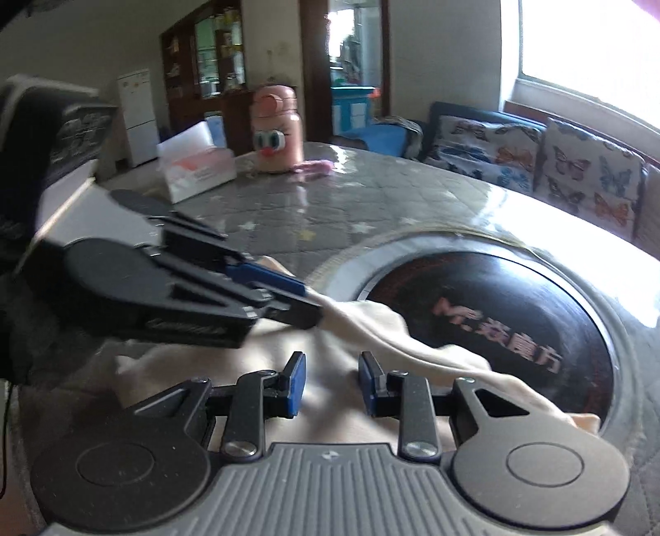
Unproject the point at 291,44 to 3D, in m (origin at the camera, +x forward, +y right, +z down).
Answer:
(2.122, -0.367, -2.180)

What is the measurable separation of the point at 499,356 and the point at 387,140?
148.2 centimetres

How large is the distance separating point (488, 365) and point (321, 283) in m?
0.151

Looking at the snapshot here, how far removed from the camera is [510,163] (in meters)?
1.335

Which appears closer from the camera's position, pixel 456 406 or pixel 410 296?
pixel 456 406

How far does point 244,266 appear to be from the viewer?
18.5 cm

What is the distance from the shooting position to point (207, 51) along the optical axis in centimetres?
325.5

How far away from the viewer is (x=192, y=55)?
3.201 meters

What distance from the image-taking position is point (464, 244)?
0.311m

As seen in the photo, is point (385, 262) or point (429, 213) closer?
point (385, 262)

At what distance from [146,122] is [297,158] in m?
4.476

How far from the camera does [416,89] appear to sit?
1728 mm

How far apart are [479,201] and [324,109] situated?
2.640 metres

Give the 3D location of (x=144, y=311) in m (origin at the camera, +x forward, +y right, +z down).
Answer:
(0.096, -0.068, 0.010)

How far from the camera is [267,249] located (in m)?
0.308

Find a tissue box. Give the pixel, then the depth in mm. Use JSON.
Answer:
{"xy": [198, 169], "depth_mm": 430}

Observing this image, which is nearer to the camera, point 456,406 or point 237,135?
point 456,406

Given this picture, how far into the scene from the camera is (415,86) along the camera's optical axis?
5.656 feet

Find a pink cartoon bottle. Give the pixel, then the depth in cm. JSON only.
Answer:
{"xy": [277, 128], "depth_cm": 45.1}
